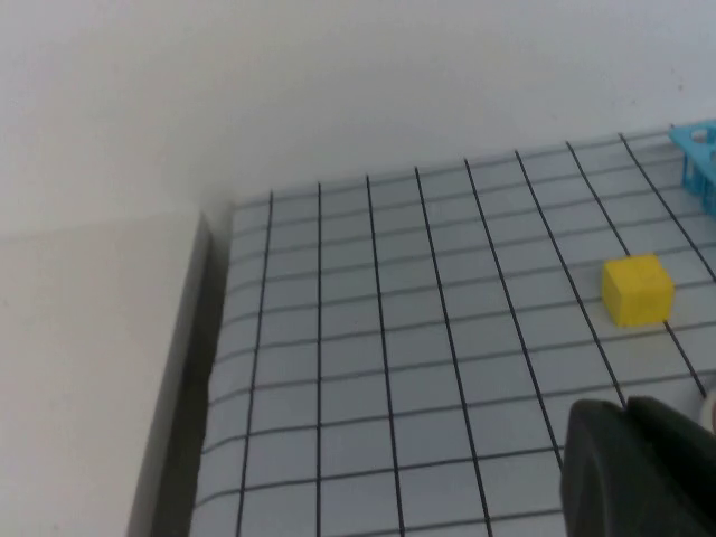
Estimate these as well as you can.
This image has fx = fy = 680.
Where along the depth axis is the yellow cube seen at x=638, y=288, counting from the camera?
Roughly 49.0cm.
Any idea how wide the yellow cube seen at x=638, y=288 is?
I'd say 5.4cm.
